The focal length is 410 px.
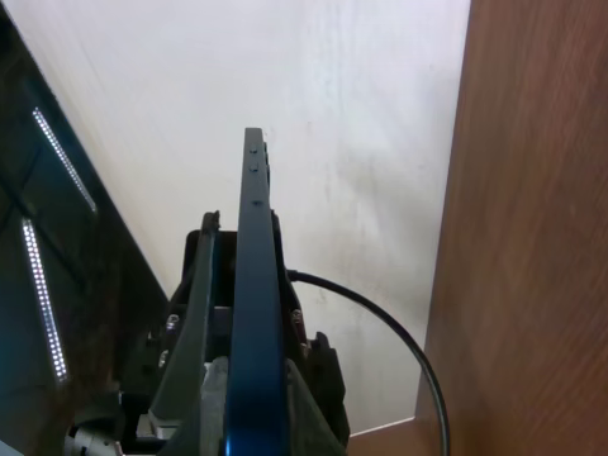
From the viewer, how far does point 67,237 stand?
164.6 centimetres

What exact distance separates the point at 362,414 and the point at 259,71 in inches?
30.64

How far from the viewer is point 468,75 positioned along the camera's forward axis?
1.368 ft

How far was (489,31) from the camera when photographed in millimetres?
369

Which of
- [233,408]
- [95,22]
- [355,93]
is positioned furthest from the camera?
[355,93]

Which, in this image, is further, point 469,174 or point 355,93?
point 469,174

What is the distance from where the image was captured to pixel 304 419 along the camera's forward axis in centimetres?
6.4

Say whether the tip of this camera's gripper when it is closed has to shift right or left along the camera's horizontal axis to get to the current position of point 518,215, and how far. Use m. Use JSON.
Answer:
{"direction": "right", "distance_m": 0.207}

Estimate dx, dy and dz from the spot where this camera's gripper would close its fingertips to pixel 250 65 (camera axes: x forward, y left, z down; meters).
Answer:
(0.273, 0.040, -0.182)

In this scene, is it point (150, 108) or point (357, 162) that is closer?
point (150, 108)

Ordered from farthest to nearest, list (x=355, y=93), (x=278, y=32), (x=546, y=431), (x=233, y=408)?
(x=546, y=431)
(x=355, y=93)
(x=278, y=32)
(x=233, y=408)

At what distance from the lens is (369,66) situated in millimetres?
397

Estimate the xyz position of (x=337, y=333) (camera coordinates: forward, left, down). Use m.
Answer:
(0.679, -0.053, 0.172)

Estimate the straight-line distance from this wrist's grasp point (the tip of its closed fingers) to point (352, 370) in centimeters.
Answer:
71.9

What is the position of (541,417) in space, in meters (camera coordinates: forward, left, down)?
(0.449, -0.244, 0.196)

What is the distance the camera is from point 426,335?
74.4 cm

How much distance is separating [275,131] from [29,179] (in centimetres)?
138.0

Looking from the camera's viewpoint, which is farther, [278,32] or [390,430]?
[390,430]

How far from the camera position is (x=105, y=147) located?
38.2 centimetres

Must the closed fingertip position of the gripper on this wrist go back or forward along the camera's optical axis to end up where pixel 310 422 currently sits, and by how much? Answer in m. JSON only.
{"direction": "back", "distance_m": 0.031}

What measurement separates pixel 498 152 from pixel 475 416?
0.412 meters

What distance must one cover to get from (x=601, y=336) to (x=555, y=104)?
18.1 centimetres

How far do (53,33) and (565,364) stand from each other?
0.521m

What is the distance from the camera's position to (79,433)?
0.767ft

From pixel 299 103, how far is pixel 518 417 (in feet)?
1.420

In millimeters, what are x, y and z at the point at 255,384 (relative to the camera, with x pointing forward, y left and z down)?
(72, 9, 28)

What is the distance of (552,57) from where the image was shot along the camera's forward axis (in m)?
0.312
